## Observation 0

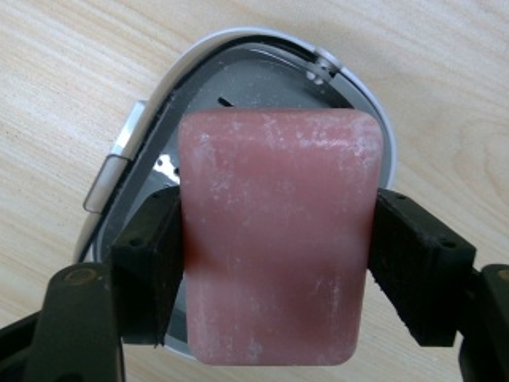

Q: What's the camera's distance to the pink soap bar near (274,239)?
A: From the lens, the pink soap bar near (274,239) is about 8.3cm away.
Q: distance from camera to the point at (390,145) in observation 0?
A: The point at (390,145) in observation 0 sits 15.9cm from the camera.
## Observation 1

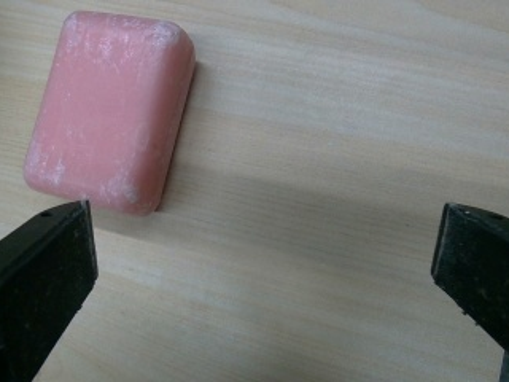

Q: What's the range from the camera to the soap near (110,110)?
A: The depth of the soap near (110,110) is 12.7cm.
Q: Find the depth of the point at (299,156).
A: The estimated depth of the point at (299,156) from the camera is 14.4cm.
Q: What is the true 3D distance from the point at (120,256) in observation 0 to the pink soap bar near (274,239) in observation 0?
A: The straight-line distance between the point at (120,256) in observation 0 and the pink soap bar near (274,239) in observation 0 is 3.5cm.
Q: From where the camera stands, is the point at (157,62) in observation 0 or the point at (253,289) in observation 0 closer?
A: When the point at (157,62) in observation 0 and the point at (253,289) in observation 0 are compared by distance to the camera, the closer is the point at (253,289) in observation 0.
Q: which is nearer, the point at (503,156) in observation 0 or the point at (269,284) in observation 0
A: In the depth comparison of the point at (503,156) in observation 0 and the point at (269,284) in observation 0, the closer one is the point at (269,284) in observation 0.
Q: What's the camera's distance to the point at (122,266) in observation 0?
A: The depth of the point at (122,266) in observation 0 is 6.8cm.
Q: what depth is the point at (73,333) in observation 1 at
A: The depth of the point at (73,333) in observation 1 is 14.9cm.
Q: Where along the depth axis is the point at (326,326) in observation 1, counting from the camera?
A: The distance from the camera to the point at (326,326) in observation 1 comes out to 13.6cm.
